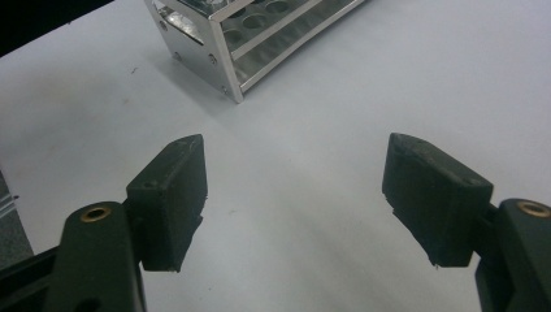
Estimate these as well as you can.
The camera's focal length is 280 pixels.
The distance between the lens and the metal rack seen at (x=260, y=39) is 20 cm.
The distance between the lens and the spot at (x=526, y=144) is 17 cm.
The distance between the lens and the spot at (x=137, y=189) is 7 cm.
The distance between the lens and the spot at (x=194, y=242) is 17 cm.
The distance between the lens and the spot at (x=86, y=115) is 24 cm.
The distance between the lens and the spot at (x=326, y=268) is 15 cm.
